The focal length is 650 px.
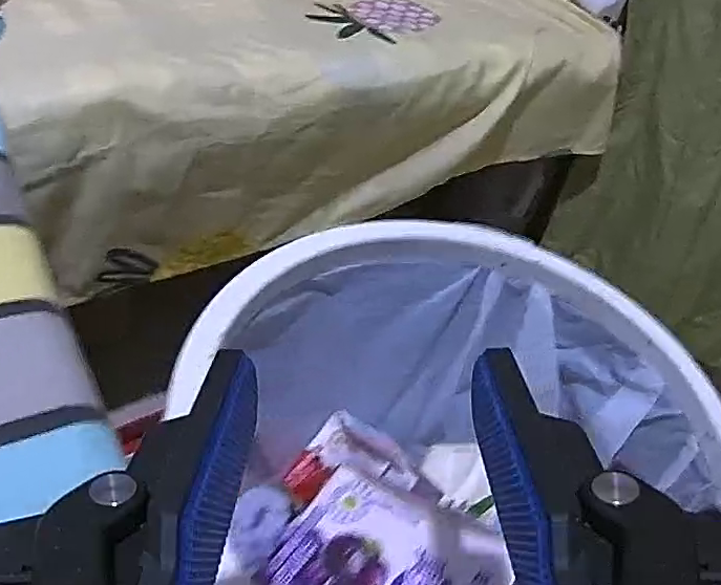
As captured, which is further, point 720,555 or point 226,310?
point 226,310

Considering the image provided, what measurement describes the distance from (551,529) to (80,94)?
1.610 ft

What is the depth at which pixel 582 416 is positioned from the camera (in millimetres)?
325

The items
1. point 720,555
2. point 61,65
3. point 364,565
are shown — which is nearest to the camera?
point 720,555

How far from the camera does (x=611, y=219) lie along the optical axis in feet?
3.225

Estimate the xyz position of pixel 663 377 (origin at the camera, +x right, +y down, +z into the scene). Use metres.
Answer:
(0.146, 0.045, 0.289)

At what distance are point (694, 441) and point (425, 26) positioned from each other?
617mm

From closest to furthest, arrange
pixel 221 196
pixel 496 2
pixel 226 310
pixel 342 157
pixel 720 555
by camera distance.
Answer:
pixel 720 555 < pixel 226 310 < pixel 221 196 < pixel 342 157 < pixel 496 2

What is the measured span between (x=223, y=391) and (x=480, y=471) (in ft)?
0.770

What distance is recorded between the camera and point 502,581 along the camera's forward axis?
5.83 inches

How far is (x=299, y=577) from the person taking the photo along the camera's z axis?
17.0 cm

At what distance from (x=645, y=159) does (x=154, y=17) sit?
0.732 m

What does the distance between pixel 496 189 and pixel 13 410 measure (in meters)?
0.915

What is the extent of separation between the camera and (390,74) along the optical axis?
63.5 centimetres

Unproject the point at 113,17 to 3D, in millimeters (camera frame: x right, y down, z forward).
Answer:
(-242, -259, 552)

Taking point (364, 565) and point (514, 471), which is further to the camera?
point (364, 565)

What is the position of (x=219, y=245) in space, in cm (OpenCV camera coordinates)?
(-13.6, -4.3, 61.6)

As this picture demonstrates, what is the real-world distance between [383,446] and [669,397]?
0.456 feet

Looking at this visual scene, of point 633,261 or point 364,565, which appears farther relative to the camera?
point 633,261

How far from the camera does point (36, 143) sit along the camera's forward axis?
17.35 inches

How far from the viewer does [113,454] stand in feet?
0.648

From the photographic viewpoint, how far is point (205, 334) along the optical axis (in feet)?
0.752

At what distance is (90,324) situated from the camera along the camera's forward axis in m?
0.602
